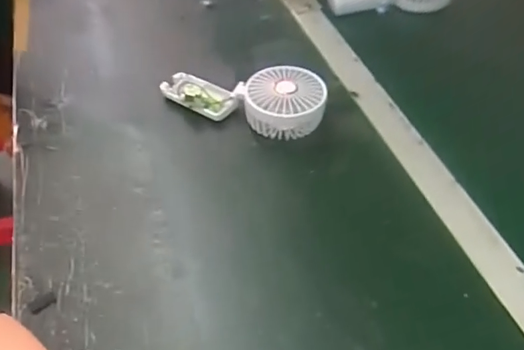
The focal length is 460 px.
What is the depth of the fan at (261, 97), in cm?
51.1
